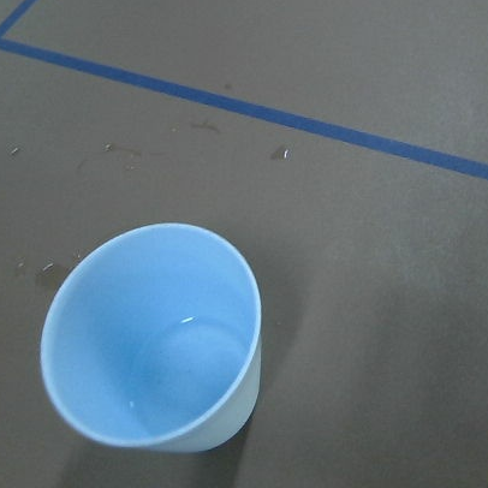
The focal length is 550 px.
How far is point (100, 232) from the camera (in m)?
0.312
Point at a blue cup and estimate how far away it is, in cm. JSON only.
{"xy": [150, 344], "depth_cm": 26.0}
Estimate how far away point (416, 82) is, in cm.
34.9
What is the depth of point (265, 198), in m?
0.313
